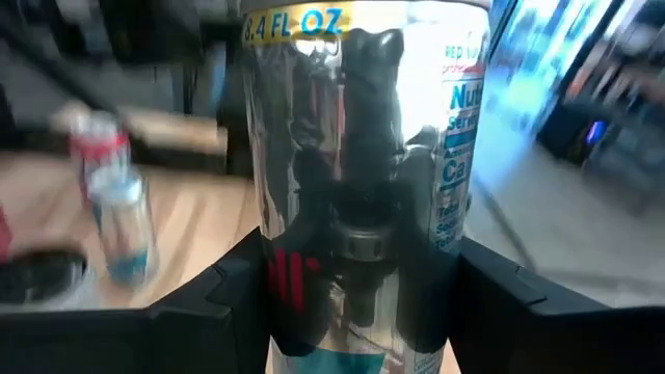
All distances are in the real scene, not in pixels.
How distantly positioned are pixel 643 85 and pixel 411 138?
3.904 m

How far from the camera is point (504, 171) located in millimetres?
2699

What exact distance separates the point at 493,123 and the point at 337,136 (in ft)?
13.032

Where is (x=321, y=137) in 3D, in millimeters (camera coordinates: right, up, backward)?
(-2, 9, -66)

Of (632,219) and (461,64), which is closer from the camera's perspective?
(461,64)

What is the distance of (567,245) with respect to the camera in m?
2.050

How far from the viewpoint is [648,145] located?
266.8 cm

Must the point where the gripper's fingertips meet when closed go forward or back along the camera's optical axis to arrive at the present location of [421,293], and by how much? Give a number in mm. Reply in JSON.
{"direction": "back", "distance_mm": 35}

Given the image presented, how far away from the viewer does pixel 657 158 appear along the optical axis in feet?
8.652

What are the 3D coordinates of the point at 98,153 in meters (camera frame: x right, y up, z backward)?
(-0.289, 0.039, -0.415)

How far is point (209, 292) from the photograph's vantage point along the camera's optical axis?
0.063 meters

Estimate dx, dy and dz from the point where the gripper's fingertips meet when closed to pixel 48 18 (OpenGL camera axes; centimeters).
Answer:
(-13.7, 9.3, -4.0)

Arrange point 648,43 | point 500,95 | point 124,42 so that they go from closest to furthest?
point 124,42 < point 648,43 < point 500,95

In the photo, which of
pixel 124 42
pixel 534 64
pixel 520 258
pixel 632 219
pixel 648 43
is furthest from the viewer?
pixel 534 64

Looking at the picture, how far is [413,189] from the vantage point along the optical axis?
68mm

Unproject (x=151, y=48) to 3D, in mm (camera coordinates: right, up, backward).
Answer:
(-83, 63, -154)

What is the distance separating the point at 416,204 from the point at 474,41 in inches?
1.33

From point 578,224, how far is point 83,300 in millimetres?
2761

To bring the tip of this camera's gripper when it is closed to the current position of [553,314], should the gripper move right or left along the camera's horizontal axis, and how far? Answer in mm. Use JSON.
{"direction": "right", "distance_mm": 26}

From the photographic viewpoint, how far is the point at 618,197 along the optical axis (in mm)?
2693

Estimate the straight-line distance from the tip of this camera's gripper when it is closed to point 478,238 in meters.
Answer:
2.035

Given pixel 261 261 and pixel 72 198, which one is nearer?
pixel 261 261

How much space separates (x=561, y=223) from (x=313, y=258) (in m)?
2.679

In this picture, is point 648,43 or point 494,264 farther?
point 648,43

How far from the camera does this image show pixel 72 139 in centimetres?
41.7

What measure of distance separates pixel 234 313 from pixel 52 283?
23.3 cm

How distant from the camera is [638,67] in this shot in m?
2.886
